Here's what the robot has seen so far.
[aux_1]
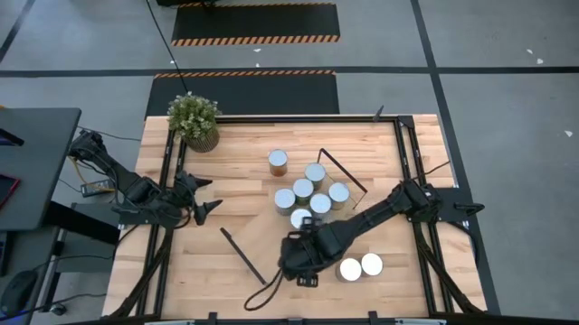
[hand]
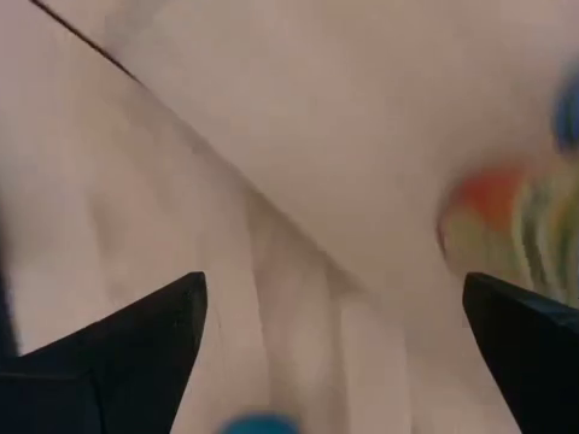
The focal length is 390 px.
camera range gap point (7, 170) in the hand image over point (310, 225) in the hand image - 41 millimetres
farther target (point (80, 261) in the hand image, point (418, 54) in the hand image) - point (80, 261) in the hand image
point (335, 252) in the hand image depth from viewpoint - 192 millimetres
